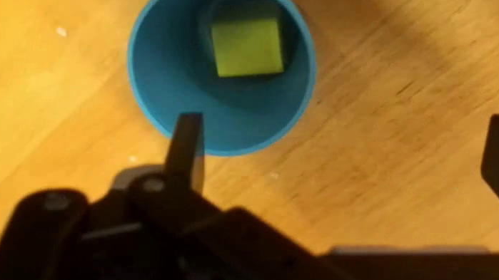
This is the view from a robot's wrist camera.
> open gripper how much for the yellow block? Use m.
0.035 metres
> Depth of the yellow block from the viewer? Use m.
0.259 metres
